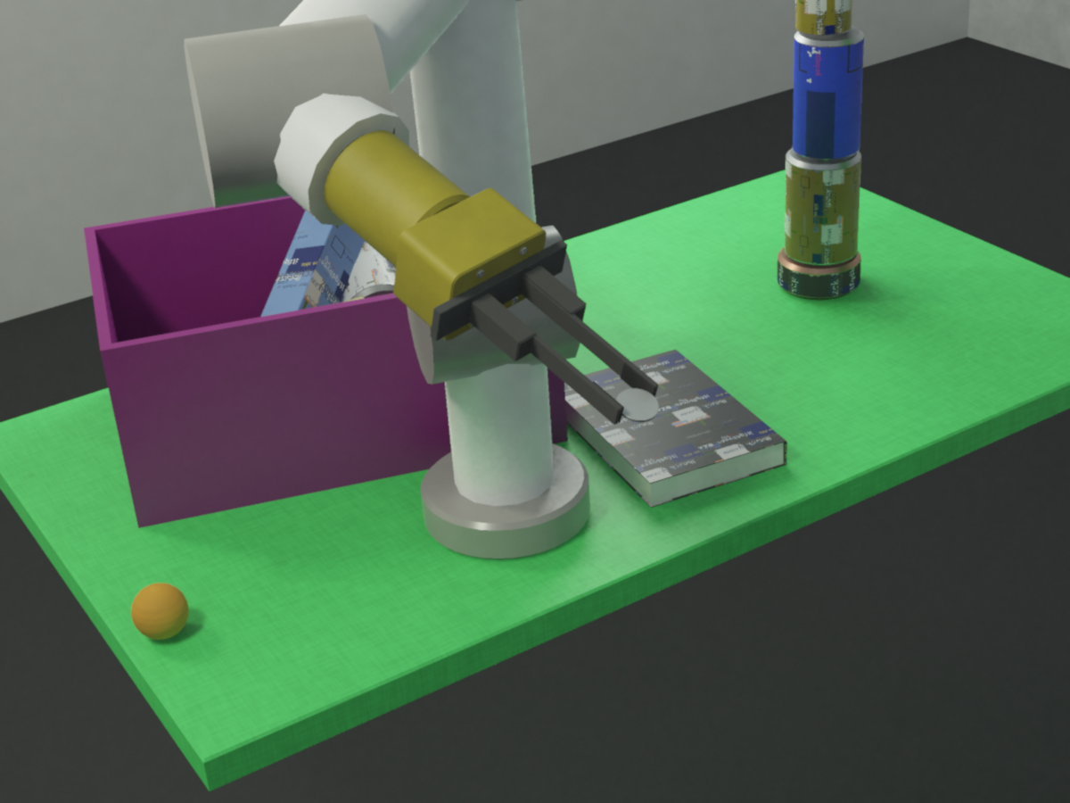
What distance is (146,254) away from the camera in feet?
5.138

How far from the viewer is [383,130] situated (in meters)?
1.020

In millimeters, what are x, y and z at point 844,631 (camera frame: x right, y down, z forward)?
(485, 359, 2617)

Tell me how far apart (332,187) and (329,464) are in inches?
18.39

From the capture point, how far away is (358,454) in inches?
56.65

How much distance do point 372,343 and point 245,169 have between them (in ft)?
1.263

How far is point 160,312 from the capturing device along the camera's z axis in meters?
1.597

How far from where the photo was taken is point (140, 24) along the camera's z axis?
3.664m

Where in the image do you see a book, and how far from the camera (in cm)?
(681, 434), 144.3 cm

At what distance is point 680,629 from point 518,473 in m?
1.370

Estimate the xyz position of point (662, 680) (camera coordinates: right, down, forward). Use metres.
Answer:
(0.193, 0.423, 2.541)

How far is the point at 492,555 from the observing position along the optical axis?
52.53 inches

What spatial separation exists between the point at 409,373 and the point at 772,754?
1.189 metres

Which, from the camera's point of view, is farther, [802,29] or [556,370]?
[802,29]

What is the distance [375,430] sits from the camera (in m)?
1.432

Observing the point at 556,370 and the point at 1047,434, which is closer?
the point at 556,370

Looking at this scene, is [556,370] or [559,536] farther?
[559,536]

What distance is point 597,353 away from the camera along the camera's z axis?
959 millimetres
